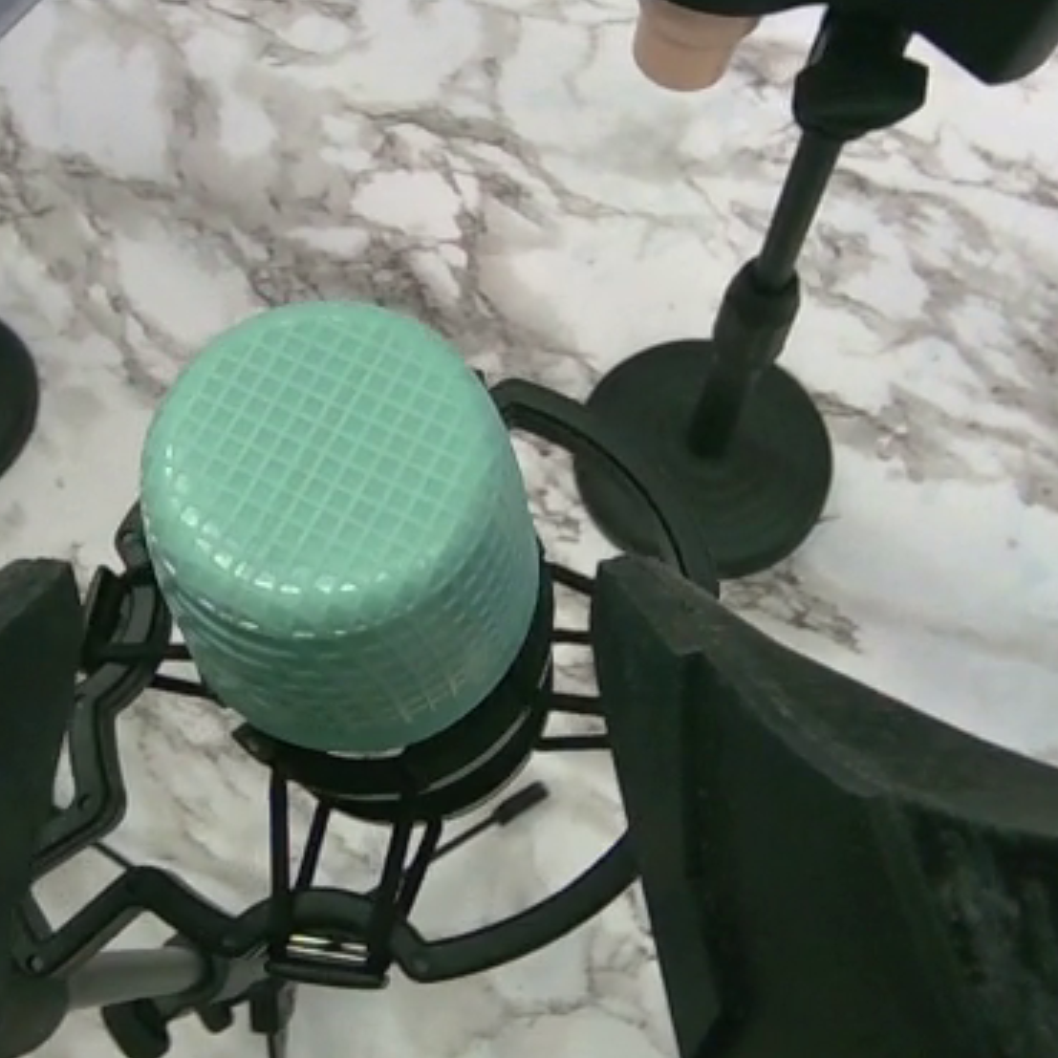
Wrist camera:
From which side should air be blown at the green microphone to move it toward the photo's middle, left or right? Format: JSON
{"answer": "left"}
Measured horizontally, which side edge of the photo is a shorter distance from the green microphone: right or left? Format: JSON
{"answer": "left"}
